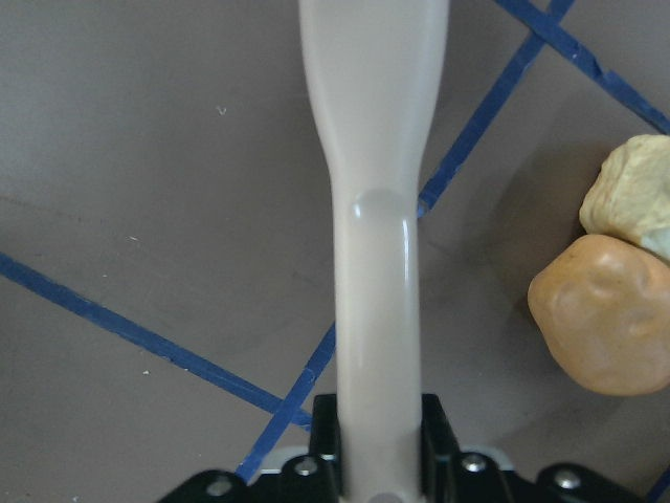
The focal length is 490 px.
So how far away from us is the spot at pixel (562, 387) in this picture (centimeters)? 29.0 centimeters
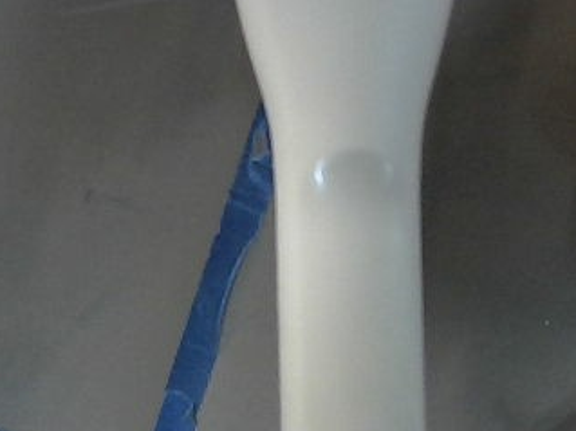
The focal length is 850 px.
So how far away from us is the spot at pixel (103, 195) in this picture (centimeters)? 19.6 centimeters
